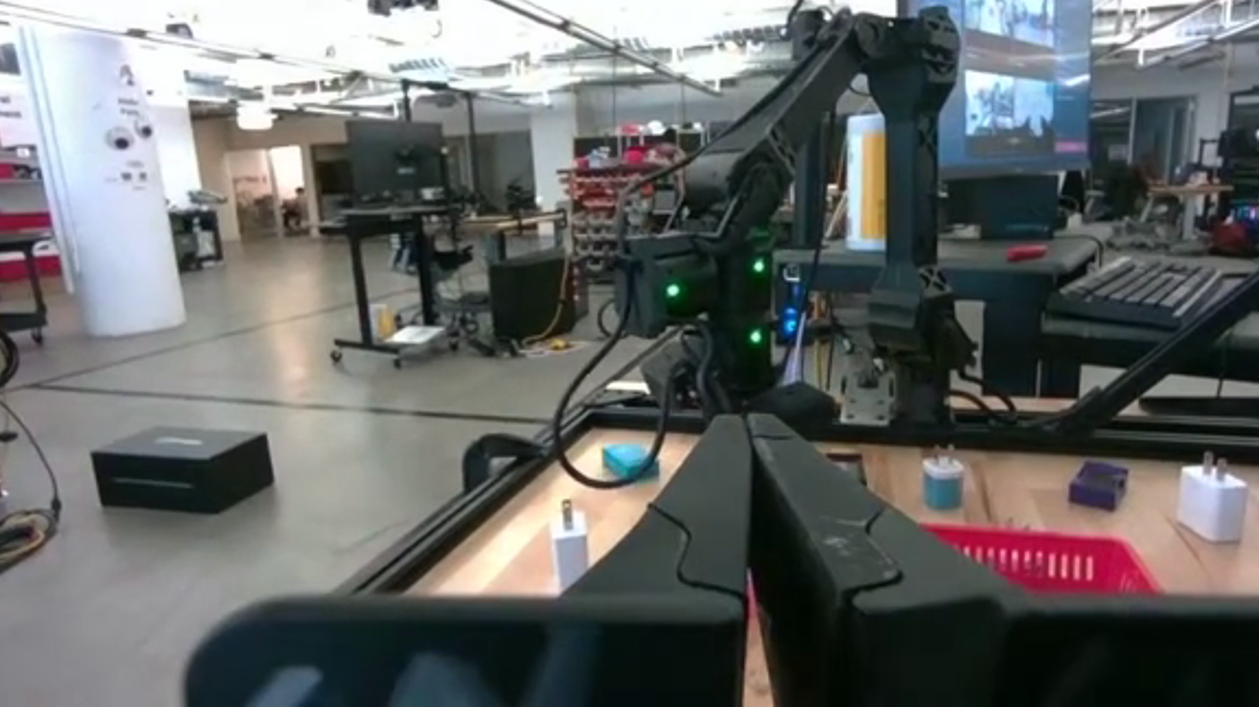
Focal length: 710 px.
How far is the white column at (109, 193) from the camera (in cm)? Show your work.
True span ~ 184.9 cm
Edges: (76, 33), (139, 331)
Apparent span = sqrt((139 - 76)**2 + (331 - 33)**2) = 305 px
Distance = focal length * true span / apparent span = 710 * 184.9 / 305 = 430.4 cm
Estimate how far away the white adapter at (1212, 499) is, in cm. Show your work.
True span ~ 5.5 cm
Edges: (1210, 539), (1215, 465)
Apparent span = sqrt((1215 - 1210)**2 + (539 - 465)**2) = 74 px
Distance = focal length * true span / apparent span = 710 * 5.5 / 74 = 52.8 cm
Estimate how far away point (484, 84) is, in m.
5.087
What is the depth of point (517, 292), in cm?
417.1
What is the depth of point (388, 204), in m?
3.737
